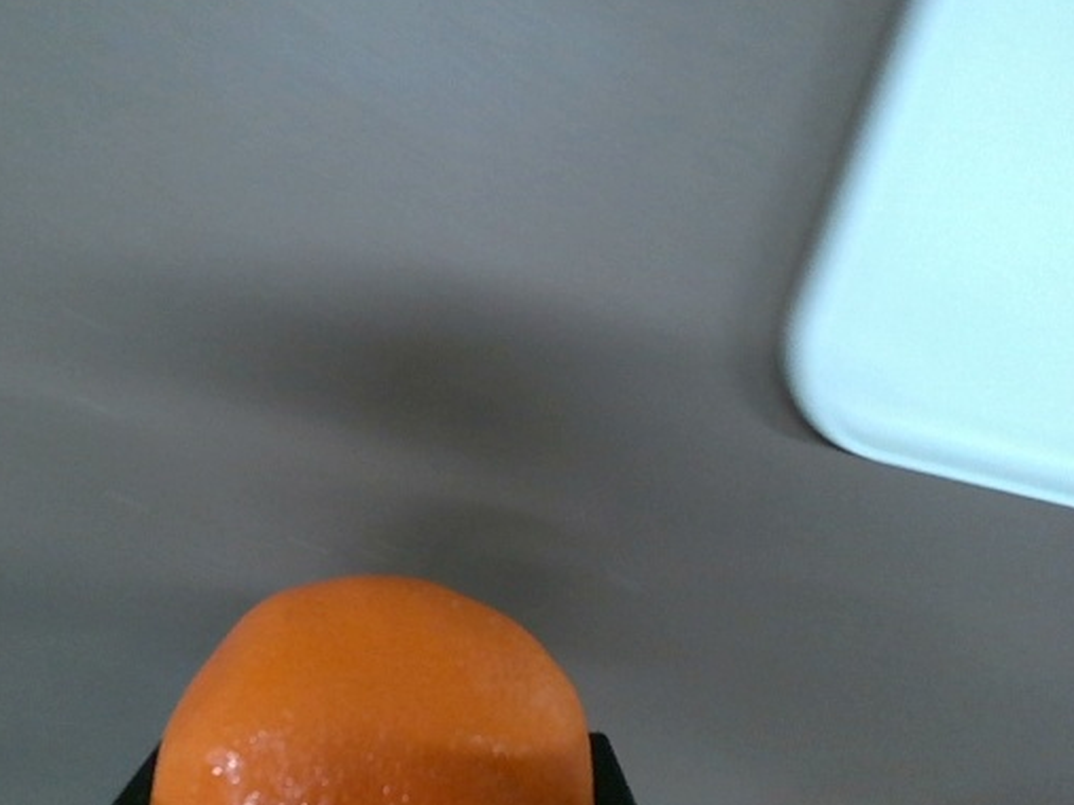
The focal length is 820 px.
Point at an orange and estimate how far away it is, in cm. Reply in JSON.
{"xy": [371, 786], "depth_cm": 10.4}
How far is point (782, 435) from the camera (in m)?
0.245
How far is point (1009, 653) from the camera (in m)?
0.270
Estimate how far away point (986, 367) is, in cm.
23.7
